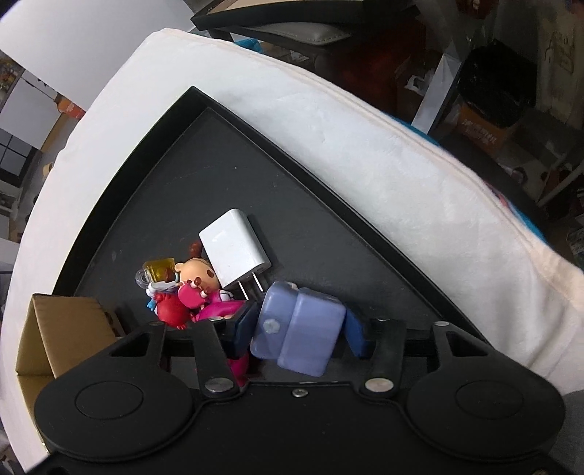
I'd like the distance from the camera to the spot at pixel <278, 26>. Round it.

Around 0.27 metres.

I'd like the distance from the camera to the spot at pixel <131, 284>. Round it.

Around 0.21 metres.

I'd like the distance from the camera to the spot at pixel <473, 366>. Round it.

Around 0.06 metres.

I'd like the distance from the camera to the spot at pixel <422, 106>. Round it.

Around 0.41 metres.

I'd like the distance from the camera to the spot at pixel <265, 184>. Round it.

Around 0.19 metres.

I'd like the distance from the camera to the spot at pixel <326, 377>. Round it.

Around 0.15 metres.

